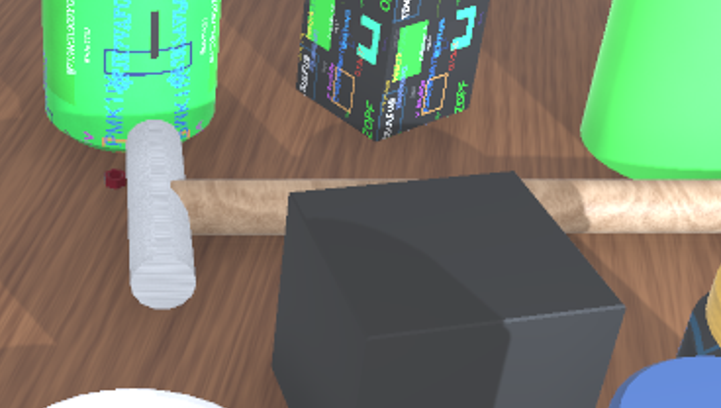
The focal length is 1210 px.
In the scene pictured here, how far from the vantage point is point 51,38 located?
56.7 cm

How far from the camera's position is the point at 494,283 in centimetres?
39.7

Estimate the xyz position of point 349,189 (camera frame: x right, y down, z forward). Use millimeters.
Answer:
(-4, -5, 433)

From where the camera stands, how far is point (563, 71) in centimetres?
71.7

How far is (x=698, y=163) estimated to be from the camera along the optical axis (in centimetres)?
61.0

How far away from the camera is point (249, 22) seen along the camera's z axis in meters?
0.728

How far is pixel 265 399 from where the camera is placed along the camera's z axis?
0.458 metres

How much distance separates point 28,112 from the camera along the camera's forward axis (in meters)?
0.612

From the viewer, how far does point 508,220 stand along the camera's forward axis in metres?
0.428

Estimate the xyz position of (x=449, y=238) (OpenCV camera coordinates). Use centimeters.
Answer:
(3.0, 1.2, 41.5)
